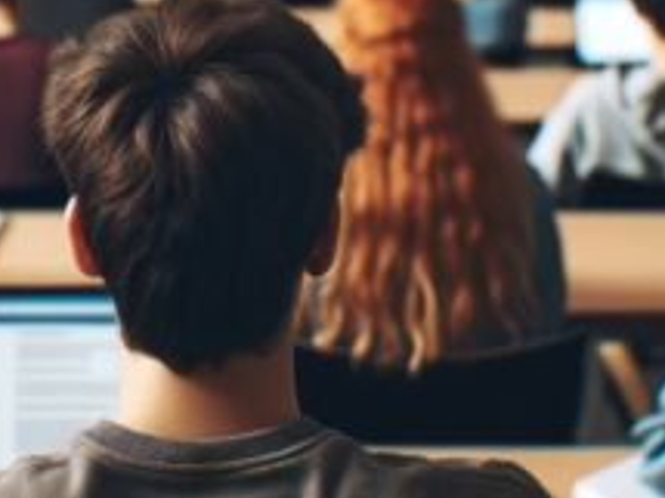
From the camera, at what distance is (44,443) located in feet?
6.30

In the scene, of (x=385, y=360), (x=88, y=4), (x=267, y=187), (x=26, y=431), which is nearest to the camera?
(x=267, y=187)

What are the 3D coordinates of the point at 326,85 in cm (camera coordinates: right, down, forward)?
(0, -12, 113)

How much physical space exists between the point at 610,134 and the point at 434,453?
5.06ft

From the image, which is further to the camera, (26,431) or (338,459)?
(26,431)

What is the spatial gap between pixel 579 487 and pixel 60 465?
105 centimetres

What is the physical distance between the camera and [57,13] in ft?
15.5

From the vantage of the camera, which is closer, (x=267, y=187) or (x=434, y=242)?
(x=267, y=187)

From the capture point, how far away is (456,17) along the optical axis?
262 centimetres

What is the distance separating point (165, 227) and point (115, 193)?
42mm

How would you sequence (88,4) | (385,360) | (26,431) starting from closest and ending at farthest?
(26,431), (385,360), (88,4)

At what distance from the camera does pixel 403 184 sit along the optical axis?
237 centimetres

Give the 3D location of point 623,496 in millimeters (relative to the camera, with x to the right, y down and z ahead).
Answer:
(354, 303, 1983)

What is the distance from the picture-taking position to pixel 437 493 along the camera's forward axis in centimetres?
111

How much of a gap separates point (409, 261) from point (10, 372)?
0.69 meters

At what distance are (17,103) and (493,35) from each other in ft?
5.95

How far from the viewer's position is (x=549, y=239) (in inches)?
101

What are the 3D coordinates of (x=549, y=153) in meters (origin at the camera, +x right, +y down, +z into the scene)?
(0.48, -0.22, 3.52)

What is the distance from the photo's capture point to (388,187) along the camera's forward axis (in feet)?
7.78

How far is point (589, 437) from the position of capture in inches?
149

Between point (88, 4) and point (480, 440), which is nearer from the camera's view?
point (480, 440)

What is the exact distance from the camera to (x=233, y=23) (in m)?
1.09

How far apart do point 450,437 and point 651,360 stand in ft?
6.22
